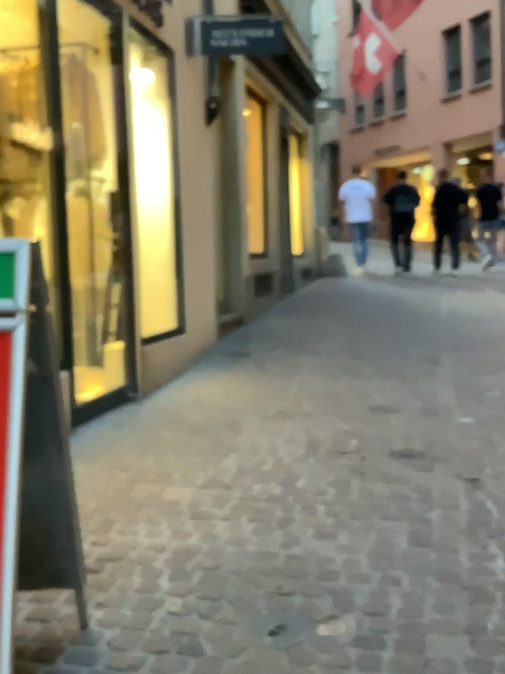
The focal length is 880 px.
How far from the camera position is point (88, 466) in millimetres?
4212

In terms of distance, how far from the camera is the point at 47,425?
2449mm

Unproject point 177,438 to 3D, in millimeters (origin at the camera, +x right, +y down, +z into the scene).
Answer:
(-387, 522, 4650)

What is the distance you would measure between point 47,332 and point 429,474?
7.15 feet

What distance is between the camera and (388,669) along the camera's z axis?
2.41 m

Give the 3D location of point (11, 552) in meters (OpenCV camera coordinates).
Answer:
(-0.57, 0.50, 2.13)

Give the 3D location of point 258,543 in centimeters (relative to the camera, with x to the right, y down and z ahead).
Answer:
(2, 74, 326)

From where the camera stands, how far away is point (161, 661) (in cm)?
248

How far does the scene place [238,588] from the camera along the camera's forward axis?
2.91 m

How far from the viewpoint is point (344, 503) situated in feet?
12.0

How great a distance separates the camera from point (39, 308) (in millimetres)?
2318

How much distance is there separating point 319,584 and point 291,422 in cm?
206

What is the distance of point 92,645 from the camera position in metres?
2.57

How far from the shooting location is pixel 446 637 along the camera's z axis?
101 inches
